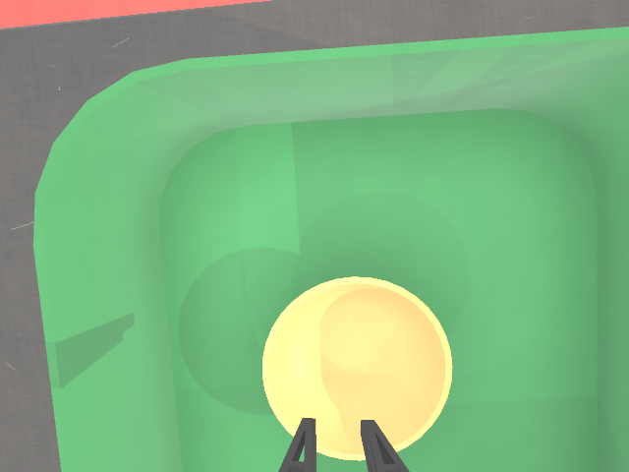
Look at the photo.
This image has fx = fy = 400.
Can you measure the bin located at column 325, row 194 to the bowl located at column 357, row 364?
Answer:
Roughly 9 centimeters in a straight line.
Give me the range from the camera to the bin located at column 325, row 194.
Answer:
Its depth is about 20 centimeters.
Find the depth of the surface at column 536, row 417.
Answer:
Maybe 21 centimeters.
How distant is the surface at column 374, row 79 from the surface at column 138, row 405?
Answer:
Just about 17 centimeters.
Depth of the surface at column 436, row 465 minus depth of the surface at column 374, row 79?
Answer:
The surface at column 436, row 465 sits 8 centimeters further back.
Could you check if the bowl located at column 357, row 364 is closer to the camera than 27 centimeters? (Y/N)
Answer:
Y.
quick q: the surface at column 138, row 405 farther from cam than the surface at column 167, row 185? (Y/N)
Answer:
N.
